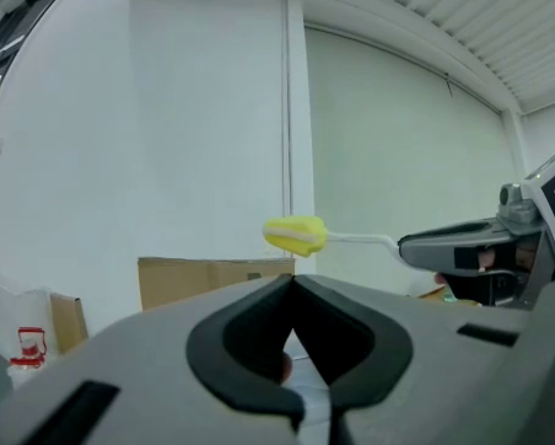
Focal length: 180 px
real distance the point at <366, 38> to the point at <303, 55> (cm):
99.9
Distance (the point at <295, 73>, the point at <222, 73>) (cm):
36.4
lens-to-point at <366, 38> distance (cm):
102.2
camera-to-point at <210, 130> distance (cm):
70.1
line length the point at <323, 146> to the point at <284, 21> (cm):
86.9
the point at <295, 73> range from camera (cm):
73.4
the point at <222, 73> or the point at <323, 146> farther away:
point at <323, 146>
